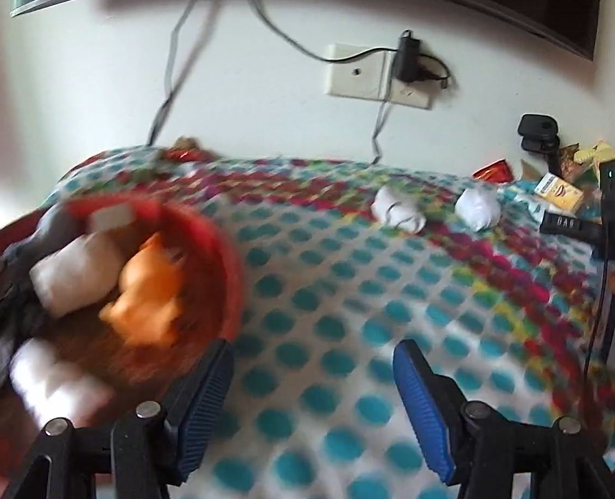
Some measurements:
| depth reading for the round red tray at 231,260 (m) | 0.257 |
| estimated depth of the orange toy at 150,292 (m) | 0.209 |
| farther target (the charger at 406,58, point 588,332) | charger at 406,58 |
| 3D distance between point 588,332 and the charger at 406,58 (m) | 0.434 |
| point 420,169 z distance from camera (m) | 0.582 |
